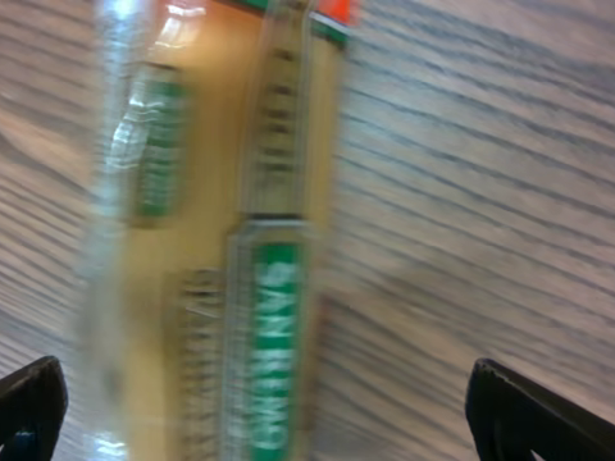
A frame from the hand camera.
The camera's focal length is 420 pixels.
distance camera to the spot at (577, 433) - 67 mm
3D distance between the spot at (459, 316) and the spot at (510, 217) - 40 mm
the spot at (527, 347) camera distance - 164 mm
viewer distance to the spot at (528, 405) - 78 mm
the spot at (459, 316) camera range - 160 mm
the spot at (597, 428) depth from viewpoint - 68 mm
